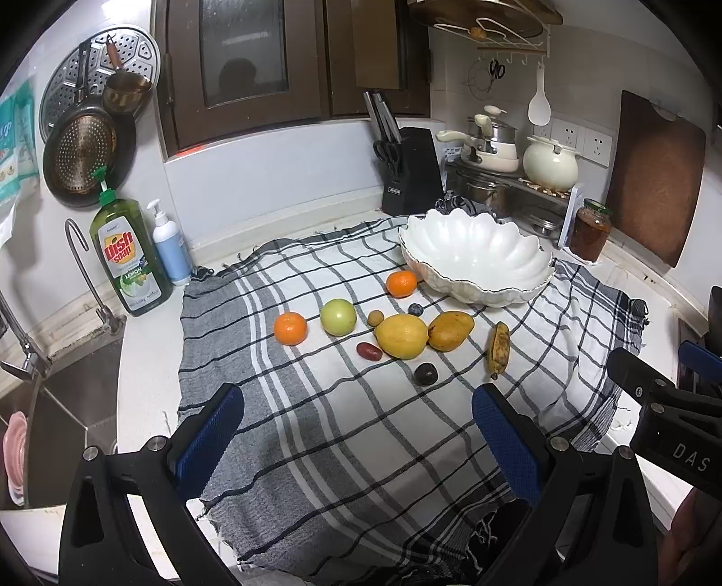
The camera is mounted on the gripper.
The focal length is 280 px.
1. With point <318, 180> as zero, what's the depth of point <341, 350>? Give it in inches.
-10.4 inches
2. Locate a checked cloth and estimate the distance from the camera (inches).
<343, 450>, 10.0 inches
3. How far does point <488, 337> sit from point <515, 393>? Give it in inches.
3.8 inches
